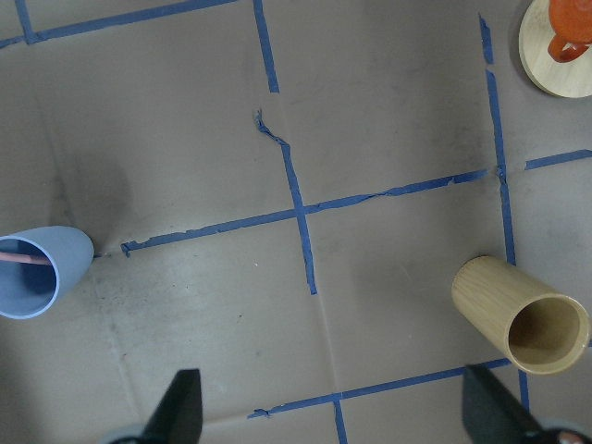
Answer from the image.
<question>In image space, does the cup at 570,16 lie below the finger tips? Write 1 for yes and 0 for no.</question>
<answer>0</answer>
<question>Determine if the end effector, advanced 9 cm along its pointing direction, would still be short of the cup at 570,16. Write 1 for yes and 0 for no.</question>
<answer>1</answer>
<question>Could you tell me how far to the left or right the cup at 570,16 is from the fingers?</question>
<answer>0.20 m to the right</answer>
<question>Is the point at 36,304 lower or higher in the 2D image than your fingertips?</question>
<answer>higher</answer>
